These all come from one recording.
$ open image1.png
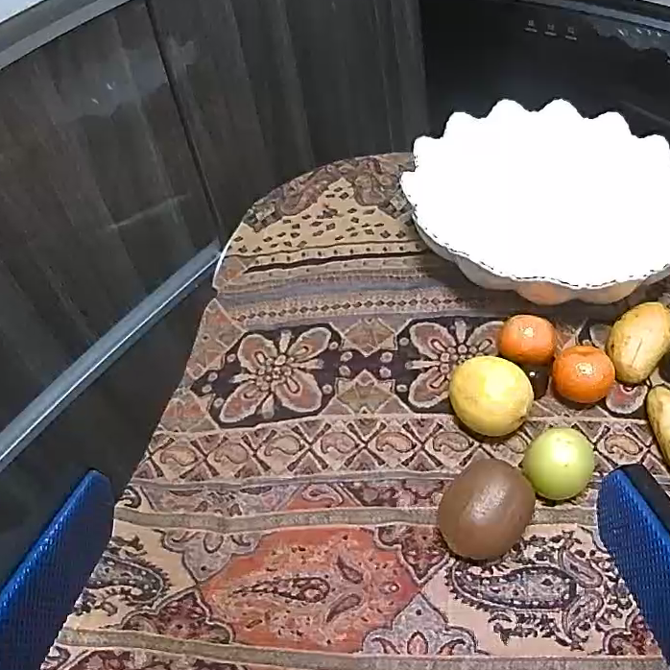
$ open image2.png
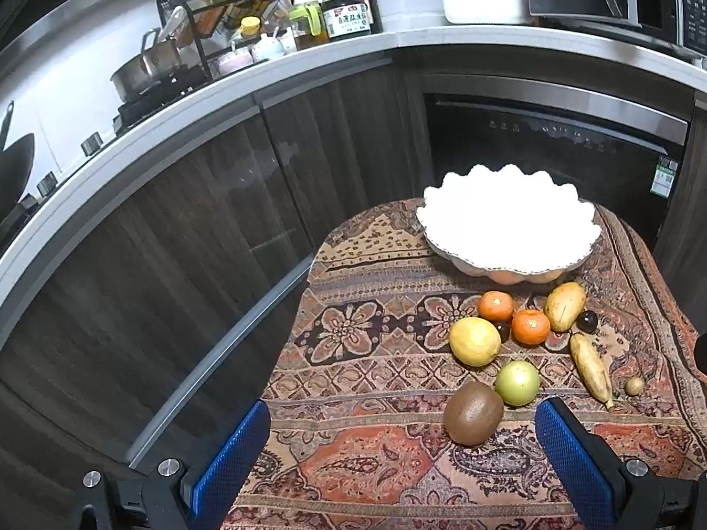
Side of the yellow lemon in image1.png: right.
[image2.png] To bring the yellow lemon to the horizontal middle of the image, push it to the left.
